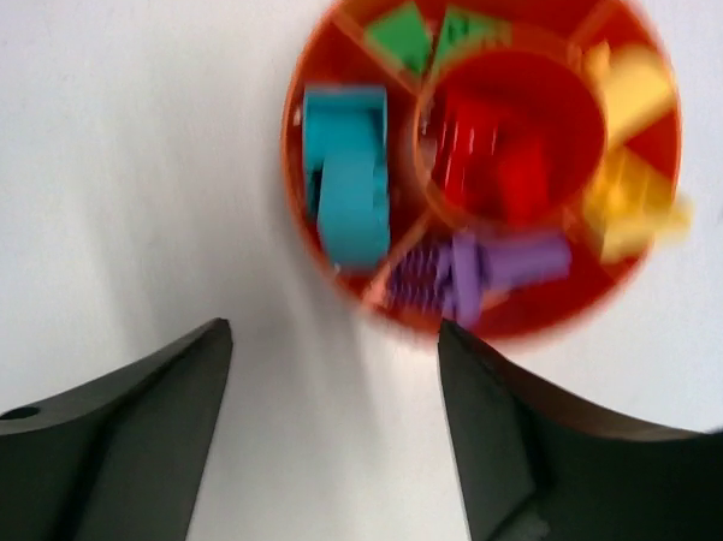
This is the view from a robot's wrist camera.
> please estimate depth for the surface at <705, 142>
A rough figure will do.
About 27 cm from the camera.
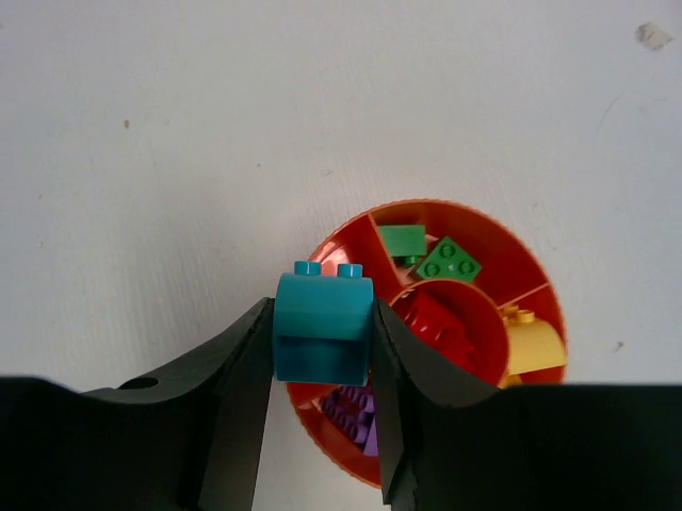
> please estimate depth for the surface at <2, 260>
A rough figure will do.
About 29 cm from the camera.
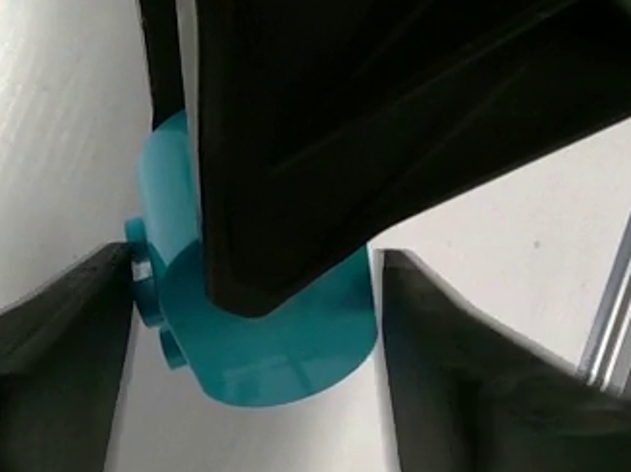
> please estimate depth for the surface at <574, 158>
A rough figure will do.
About 29 cm from the camera.
